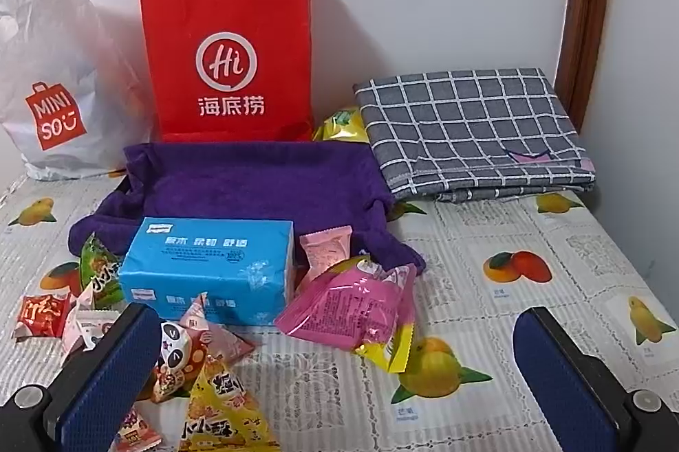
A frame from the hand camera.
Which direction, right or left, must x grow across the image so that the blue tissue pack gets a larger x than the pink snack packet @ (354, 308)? Left.
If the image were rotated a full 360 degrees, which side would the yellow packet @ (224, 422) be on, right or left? Left.
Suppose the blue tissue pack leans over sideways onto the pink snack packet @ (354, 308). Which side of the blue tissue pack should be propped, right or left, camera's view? Right.
